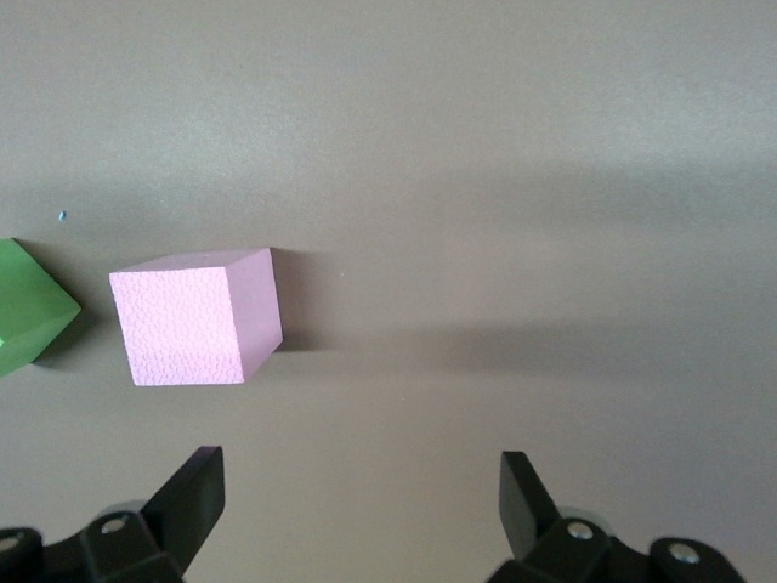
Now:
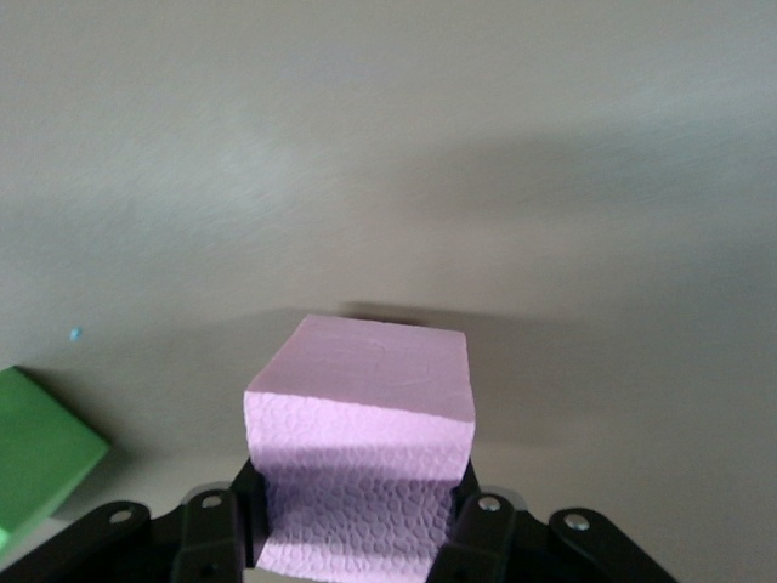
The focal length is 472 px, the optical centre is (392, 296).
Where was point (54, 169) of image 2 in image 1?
[53, 84]
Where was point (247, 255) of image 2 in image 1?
[195, 164]
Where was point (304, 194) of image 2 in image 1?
[240, 121]
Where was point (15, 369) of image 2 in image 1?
[13, 240]
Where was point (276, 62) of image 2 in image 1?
[224, 19]
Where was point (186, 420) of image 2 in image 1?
hidden
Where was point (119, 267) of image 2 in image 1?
[99, 166]
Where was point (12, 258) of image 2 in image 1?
[17, 151]
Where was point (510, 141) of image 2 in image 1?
[391, 94]
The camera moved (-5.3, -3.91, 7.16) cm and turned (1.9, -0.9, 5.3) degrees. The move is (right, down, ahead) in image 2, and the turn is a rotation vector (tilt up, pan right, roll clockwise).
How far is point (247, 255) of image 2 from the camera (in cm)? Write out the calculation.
In image 1: (195, 164)
Lens distortion: small
Without the rotation = (195, 164) rotated by (-1.9, 0.9, -5.3) degrees = (195, 200)
Shift in y = 200 - 255 = -55 px
Pixels from centre = 200 - 296 = -96 px
Depth = (focal length * move down - pixels from centre * move ahead) / shift = (472 * (-3.91) - (-96) * 7.16) / (-55) = (-1845.52 - (-687.36)) / (-55) = -1158.16 / (-55) = 21.1 cm
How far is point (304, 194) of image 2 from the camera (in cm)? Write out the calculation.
In image 1: (240, 121)
Lens distortion: small
Without the rotation = (240, 121) rotated by (-1.9, 0.9, -5.3) degrees = (235, 154)
Shift in x = 235 - 304 = -69 px
Pixels from centre = 235 - 392 = -157 px
Depth = (focal length * move right - pixels from centre * move ahead) / shift = (472 * (-5.3) - (-157) * 7.16) / (-69) = (-2501.6 - (-1124.12)) / (-69) = -1377.48 / (-69) = 20.0 cm
